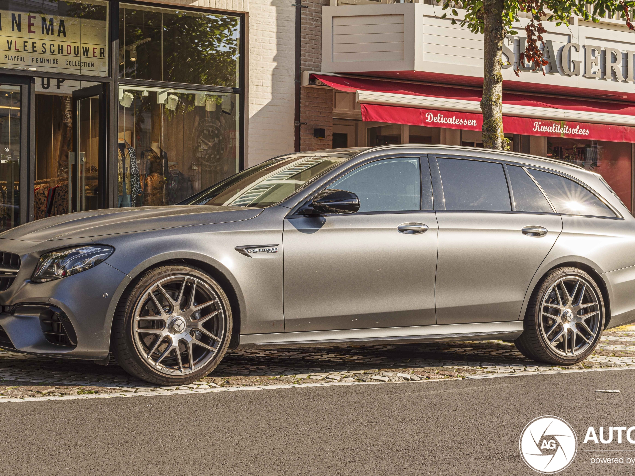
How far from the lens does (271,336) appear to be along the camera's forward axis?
5.61 m

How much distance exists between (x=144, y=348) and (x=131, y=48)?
8156 mm

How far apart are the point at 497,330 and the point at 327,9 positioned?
332 inches

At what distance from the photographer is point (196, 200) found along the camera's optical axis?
6.57 m

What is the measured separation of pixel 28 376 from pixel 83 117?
7.51m

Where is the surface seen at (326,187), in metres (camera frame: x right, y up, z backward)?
(0.06, 0.35, -5.93)

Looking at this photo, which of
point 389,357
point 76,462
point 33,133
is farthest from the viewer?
point 33,133

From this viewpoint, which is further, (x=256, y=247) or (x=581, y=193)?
(x=581, y=193)

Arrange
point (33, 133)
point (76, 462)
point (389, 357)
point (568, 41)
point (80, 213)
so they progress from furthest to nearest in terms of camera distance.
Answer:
1. point (568, 41)
2. point (33, 133)
3. point (389, 357)
4. point (80, 213)
5. point (76, 462)

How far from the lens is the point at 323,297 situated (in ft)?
18.8

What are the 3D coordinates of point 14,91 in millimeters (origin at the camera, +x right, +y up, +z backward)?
(-4191, 2028, -11781)

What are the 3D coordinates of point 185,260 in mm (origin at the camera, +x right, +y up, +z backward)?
(-832, -142, -5363)

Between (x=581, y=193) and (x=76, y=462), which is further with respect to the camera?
(x=581, y=193)

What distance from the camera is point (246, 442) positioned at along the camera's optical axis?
4.11 m

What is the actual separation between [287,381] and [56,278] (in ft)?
5.54

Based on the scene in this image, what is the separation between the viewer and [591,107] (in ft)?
49.1

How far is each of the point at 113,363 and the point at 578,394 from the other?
324 cm

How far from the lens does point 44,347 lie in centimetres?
513

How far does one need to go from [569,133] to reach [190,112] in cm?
618

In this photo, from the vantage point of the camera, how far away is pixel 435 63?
1361cm

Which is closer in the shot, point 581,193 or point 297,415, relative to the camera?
point 297,415

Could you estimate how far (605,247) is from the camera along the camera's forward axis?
6.90 m

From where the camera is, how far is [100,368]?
234 inches
